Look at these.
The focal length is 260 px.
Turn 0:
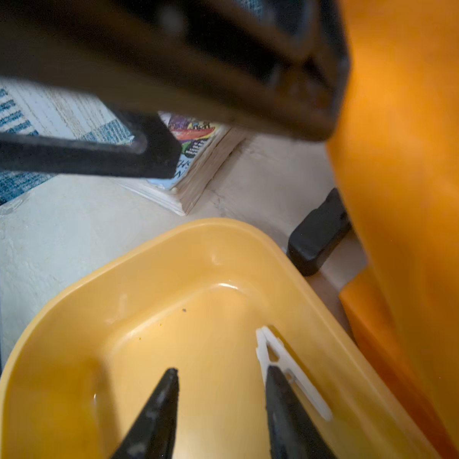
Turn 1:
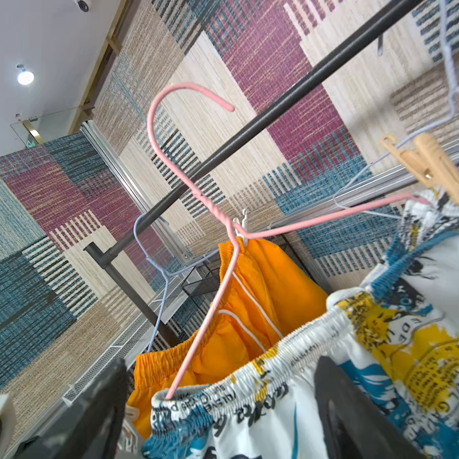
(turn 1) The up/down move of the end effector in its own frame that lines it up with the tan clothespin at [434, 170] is 4 centimeters up.
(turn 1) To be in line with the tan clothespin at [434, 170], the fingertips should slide 16 centimeters right.
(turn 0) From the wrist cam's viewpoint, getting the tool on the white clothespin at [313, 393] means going down.
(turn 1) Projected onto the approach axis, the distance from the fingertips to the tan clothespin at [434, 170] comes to 13 centimeters.
